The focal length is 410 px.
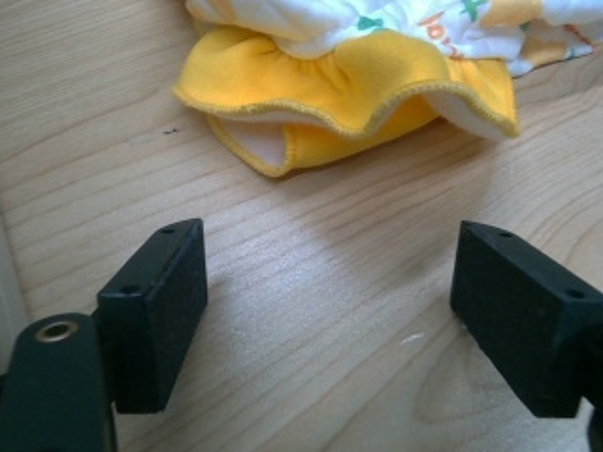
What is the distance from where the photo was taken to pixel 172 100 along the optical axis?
14.0cm

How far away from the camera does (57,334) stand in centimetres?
6.2

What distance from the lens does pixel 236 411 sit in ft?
0.303

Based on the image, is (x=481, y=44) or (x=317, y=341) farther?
(x=481, y=44)

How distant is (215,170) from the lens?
126 mm

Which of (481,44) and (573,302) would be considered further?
(481,44)

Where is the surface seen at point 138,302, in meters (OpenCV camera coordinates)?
(-0.025, 0.012, 0.062)

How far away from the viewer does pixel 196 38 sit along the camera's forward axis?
157 millimetres

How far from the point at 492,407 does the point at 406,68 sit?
7.9cm

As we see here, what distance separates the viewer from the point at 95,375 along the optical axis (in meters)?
0.052

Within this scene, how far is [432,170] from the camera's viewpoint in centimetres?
12.8

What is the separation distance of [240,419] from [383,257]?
5.5 cm

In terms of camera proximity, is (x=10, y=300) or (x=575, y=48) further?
(x=575, y=48)

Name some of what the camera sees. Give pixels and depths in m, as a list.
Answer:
- hem (343, 85): 0.112 m

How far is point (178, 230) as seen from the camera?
8.5 centimetres

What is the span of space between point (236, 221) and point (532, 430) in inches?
3.48

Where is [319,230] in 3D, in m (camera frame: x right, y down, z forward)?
(0.005, 0.001, 0.116)

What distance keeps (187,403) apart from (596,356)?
3.14 inches
